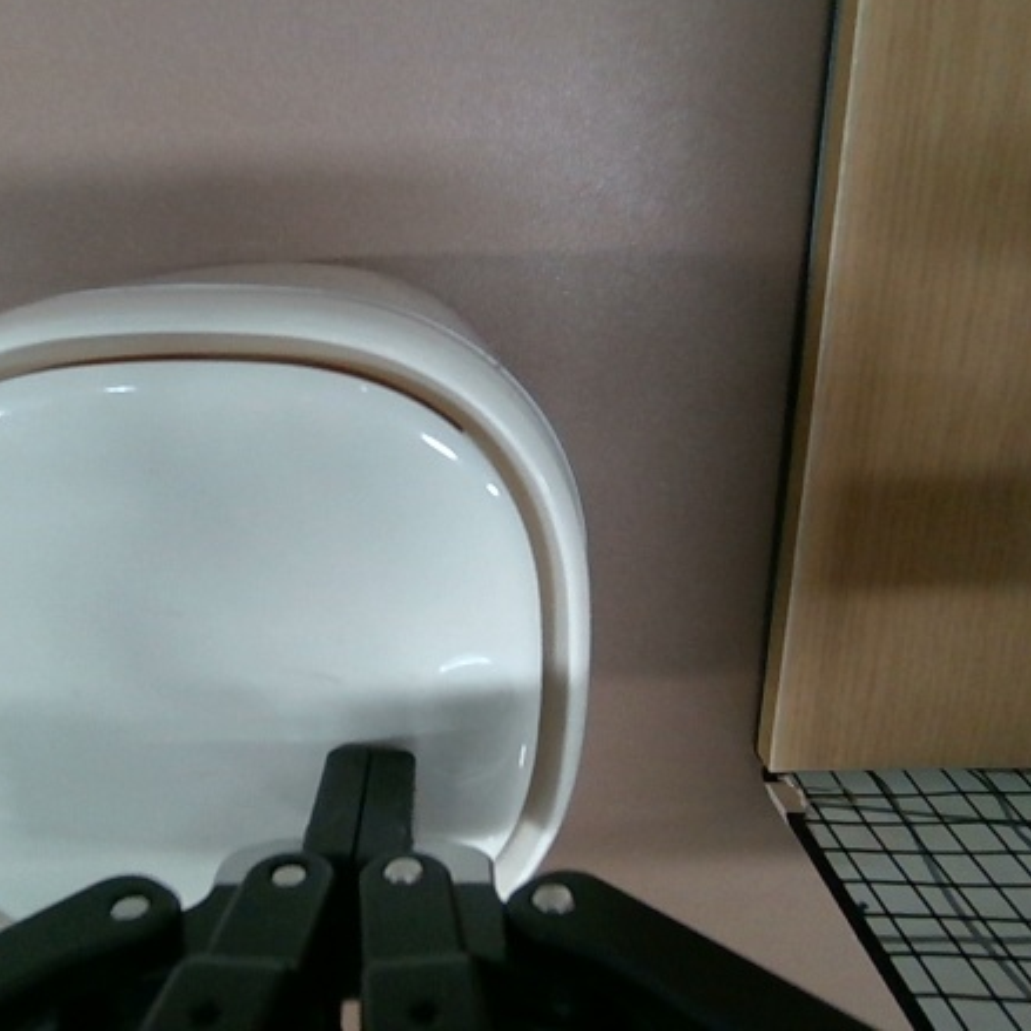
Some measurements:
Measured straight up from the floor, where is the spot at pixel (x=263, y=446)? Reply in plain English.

Its height is 14.2 centimeters.

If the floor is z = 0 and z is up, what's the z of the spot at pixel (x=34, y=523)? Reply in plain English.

It's 14.0 centimeters up.

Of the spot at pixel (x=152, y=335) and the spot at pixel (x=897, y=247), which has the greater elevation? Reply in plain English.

The spot at pixel (x=152, y=335) is higher.

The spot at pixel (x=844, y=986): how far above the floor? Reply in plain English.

Its height is 0.0 centimeters.

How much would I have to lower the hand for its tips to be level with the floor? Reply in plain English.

The drop is 14.4 centimeters.

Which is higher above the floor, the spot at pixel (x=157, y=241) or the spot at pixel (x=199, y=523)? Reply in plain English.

It's the spot at pixel (x=199, y=523).

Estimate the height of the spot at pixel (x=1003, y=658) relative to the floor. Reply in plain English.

Its height is 1.7 centimeters.

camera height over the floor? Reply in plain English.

The camera is at 27.8 centimeters.

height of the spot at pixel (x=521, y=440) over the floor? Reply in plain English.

It's 13.7 centimeters up.

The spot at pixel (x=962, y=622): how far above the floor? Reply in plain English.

It's 1.7 centimeters up.

